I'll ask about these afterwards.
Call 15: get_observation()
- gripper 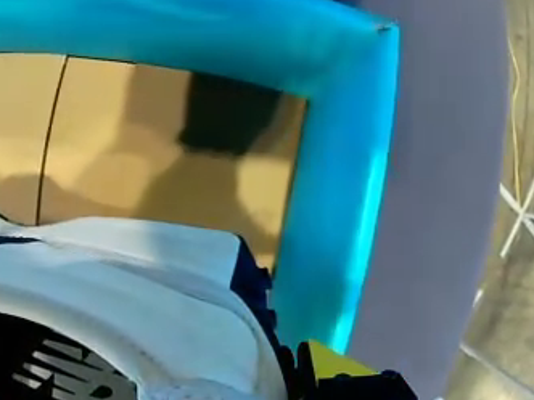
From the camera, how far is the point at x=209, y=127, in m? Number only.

0.263

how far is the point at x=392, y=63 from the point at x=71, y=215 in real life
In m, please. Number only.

0.258

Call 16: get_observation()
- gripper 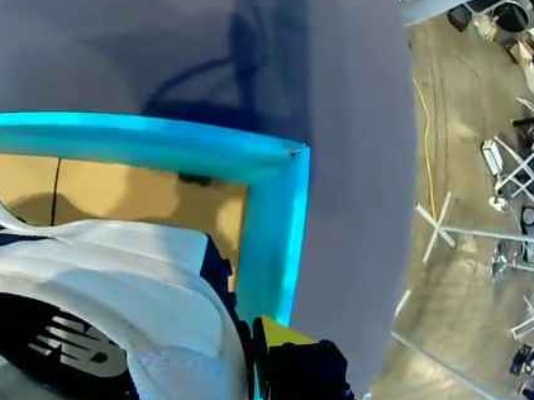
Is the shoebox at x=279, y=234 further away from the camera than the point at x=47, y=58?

nope

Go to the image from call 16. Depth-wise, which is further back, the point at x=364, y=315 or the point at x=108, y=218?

point at x=364, y=315

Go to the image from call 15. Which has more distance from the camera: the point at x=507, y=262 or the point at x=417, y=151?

point at x=507, y=262

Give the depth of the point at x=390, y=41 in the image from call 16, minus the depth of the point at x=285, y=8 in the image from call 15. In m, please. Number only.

0.204

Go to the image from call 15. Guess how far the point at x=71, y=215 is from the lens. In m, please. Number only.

0.250

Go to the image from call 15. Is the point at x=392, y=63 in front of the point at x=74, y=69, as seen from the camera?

yep

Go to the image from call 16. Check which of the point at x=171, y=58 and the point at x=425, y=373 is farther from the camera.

point at x=425, y=373

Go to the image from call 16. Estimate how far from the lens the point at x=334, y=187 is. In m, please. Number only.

0.305

